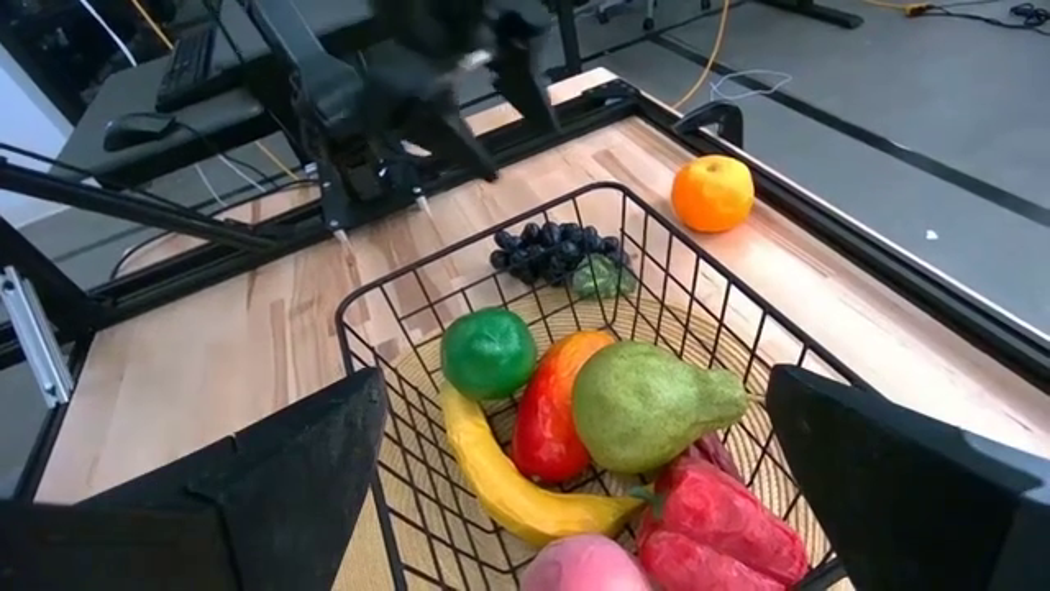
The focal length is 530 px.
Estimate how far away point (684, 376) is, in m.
0.298
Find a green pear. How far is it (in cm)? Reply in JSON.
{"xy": [647, 403], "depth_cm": 29.1}
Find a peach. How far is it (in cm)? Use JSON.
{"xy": [573, 565], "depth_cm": 25.2}
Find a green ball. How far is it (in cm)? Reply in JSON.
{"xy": [489, 348], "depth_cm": 35.2}
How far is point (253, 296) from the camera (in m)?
0.612
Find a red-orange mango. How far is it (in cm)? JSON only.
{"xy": [550, 417], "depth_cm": 34.4}
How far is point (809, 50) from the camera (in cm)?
267.8
